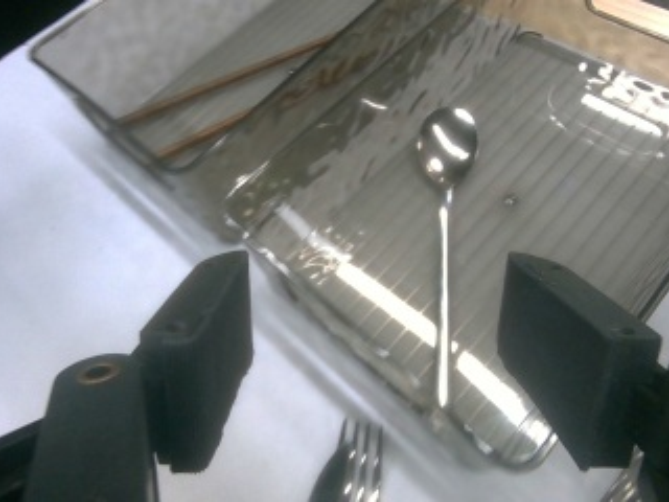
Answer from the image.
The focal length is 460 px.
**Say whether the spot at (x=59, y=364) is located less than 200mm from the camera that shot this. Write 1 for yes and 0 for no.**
0

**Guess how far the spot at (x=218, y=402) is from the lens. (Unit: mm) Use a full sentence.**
From the viewpoint of this photo, the spot at (x=218, y=402) is 77mm away.

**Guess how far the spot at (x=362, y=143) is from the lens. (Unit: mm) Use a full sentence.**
The image puts the spot at (x=362, y=143) at a depth of 274mm.

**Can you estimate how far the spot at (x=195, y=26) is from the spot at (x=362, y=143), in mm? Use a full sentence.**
The vector from the spot at (x=362, y=143) to the spot at (x=195, y=26) has a length of 172mm.

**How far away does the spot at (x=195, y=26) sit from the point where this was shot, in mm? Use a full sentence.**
The z-distance from the camera to the spot at (x=195, y=26) is 339mm.

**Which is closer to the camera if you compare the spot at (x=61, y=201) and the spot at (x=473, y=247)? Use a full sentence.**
Between the spot at (x=61, y=201) and the spot at (x=473, y=247), the one more in the foreground is the spot at (x=473, y=247).

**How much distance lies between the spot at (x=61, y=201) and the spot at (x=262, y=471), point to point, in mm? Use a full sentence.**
The spot at (x=61, y=201) and the spot at (x=262, y=471) sit about 228mm from each other.

